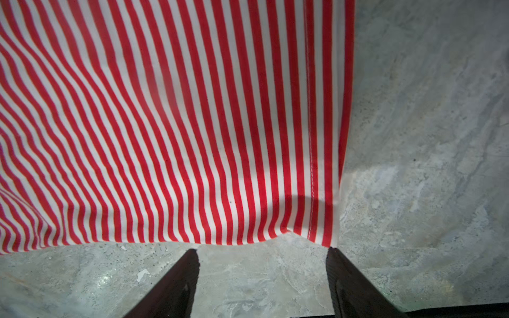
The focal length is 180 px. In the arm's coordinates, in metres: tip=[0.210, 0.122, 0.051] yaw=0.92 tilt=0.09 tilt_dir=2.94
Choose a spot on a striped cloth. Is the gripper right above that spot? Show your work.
Striped cloth: at (175, 111)
Going straight down, the gripper lands at: (260, 201)
Gap right in the picture ~ -0.056 m
Gap up in the picture ~ 0.065 m
Picture right, in the arm's axes = (cos(yaw), sin(yaw)) = (cos(0.92), sin(0.92)) = (0.606, 0.796)
Picture up, in the arm's axes = (-sin(yaw), cos(yaw)) = (-0.796, 0.606)
Move = gap right * picture right + gap up * picture up = -0.056 * (0.606, 0.796) + 0.065 * (-0.796, 0.606) = (-0.086, -0.005) m
New position = tip + move = (0.210, 0.122) + (-0.086, -0.005) = (0.124, 0.117) m
Distance to move = sqrt((-0.086)**2 + (-0.005)**2) = 0.086 m
Lined up (within 0.02 m)? 0.086 >= 0.02, so no
